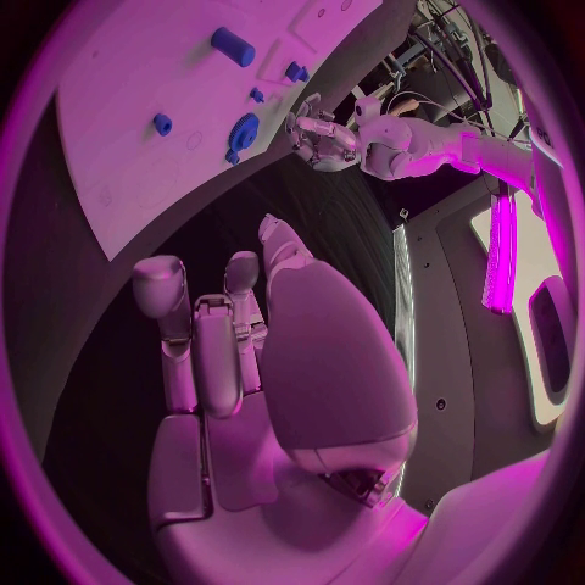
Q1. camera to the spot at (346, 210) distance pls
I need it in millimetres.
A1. 1521 mm

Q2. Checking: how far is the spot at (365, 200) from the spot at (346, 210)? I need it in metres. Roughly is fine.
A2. 0.80 m

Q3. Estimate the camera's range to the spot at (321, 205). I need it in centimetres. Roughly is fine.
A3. 121 cm

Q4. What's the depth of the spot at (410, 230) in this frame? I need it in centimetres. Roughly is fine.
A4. 242 cm

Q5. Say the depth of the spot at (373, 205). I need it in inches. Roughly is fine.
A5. 90 in

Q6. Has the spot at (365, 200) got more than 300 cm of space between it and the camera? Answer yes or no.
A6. No

